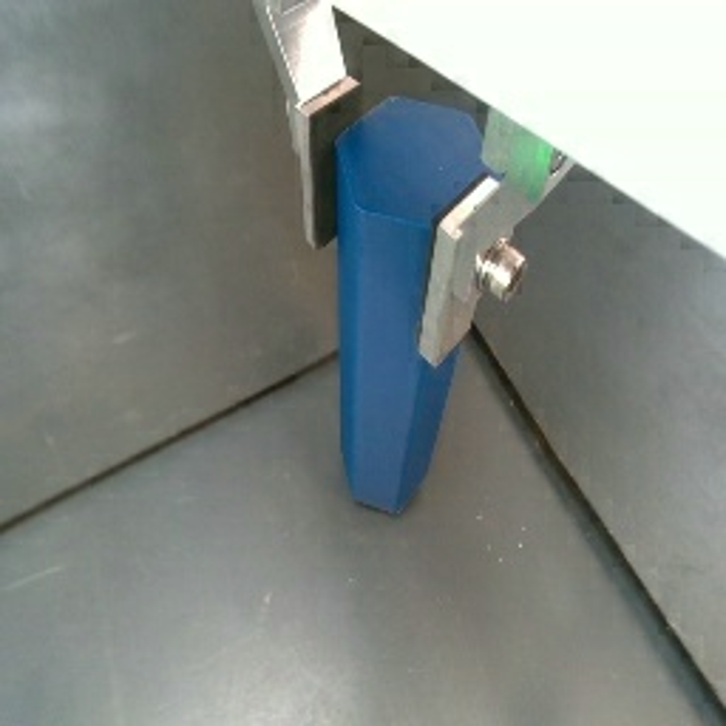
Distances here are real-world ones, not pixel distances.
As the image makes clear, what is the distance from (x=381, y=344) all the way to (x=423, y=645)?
0.131 meters

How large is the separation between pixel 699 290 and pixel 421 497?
165 millimetres

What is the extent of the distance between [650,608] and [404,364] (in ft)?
0.597

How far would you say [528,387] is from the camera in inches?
10.66

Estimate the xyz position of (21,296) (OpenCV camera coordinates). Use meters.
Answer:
(-0.171, -0.027, 0.226)

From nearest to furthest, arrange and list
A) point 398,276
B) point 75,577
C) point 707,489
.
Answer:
point 398,276
point 707,489
point 75,577

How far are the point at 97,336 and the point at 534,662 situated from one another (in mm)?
262

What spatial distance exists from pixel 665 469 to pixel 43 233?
33.1 centimetres

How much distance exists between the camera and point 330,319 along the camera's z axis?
0.286 m

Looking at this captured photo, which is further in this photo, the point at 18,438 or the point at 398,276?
the point at 18,438

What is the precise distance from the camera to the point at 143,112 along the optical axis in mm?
235

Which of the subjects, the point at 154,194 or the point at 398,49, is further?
the point at 398,49

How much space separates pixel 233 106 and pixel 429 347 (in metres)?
0.177

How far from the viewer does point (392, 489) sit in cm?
21.7

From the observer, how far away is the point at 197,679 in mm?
214

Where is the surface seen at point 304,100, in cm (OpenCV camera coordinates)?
(-1.4, -5.8, 12.9)

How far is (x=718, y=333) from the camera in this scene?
0.715 feet

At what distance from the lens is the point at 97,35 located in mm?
224

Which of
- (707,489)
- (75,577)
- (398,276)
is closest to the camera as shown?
(398,276)

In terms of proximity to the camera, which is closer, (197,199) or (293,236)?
(197,199)

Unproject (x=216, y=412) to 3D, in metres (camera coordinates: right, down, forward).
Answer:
(-0.084, 0.021, 0.270)

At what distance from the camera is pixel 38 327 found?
231mm

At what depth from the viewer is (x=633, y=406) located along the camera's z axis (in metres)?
0.236
